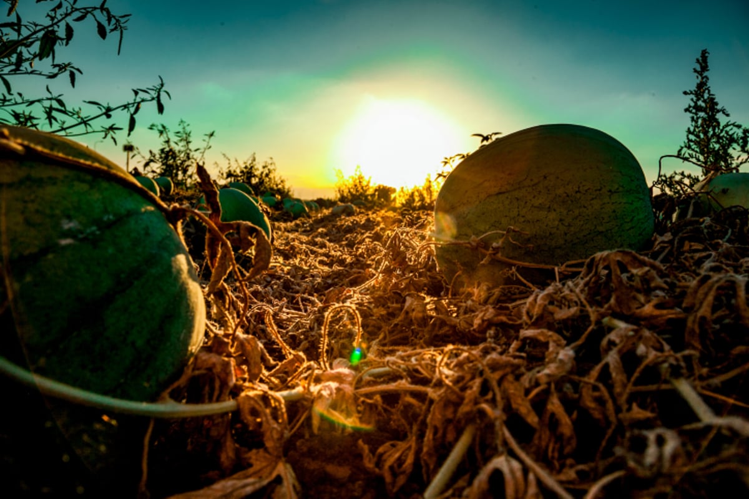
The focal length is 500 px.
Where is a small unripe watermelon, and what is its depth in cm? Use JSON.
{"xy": [540, 203], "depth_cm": 66.2}
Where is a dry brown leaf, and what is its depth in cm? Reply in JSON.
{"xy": [554, 432], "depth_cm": 37.3}
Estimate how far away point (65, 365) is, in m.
0.36
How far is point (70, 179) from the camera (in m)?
0.40
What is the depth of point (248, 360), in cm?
45.6
